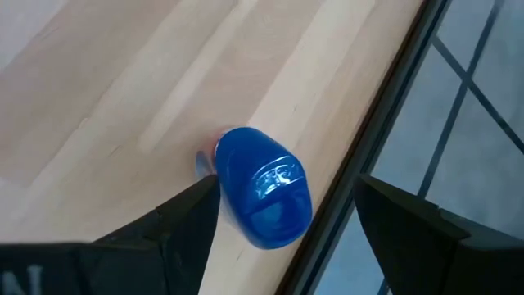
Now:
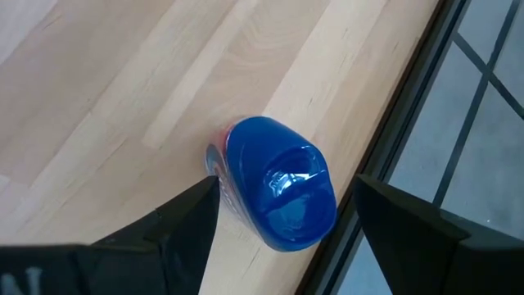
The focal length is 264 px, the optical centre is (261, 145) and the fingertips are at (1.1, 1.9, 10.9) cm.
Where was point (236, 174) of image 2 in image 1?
[223, 179]
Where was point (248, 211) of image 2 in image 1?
[234, 213]
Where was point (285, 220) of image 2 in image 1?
[267, 221]
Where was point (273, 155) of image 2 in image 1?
[257, 163]
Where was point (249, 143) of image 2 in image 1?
[236, 152]
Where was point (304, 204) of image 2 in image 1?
[285, 206]
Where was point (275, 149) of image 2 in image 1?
[260, 158]
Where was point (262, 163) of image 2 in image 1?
[247, 170]
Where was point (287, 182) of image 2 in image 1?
[271, 186]
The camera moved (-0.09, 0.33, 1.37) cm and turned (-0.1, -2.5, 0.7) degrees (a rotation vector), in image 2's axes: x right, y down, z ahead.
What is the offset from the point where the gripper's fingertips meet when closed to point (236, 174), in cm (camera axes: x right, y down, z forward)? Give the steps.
In image 1: (223, 179)
Lens distortion: small
Corrected for the turn = (223, 179) rotated by (0.1, 2.5, -0.7) degrees = (235, 179)
Parallax in y = 179 - 174 = 5 px, too small to triangulate
Estimated depth ≈ 11.9 cm
Right of the camera = (x - centre x) * depth / focal length = (236 - 261) * 11.9 / 264 = -1.1 cm
Down from the camera = (y - centre y) * depth / focal length = (174 - 145) * 11.9 / 264 = 1.3 cm
Offset = (right, down, depth) - fingertips = (-1.1, 1.3, 11.9) - (1.1, 1.9, 10.9) = (-2.2, -0.6, 1.0) cm
Between the fingers? maybe
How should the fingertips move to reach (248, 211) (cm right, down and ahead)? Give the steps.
In image 1: (234, 213)
Lens distortion: small
Corrected for the turn = (234, 213) rotated by (0.1, 2.5, -0.7) degrees = (246, 213)
Parallax in x = 246 - 248 = -2 px, too small to triangulate
Estimated depth ≈ 11.5 cm
Right of the camera = (x - centre x) * depth / focal length = (248 - 261) * 11.5 / 264 = -0.6 cm
Down from the camera = (y - centre y) * depth / focal length = (211 - 145) * 11.5 / 264 = 2.9 cm
Offset = (right, down, depth) - fingertips = (-0.6, 2.9, 11.5) - (1.1, 1.9, 10.9) = (-1.7, 1.0, 0.6) cm
Between the fingers? maybe
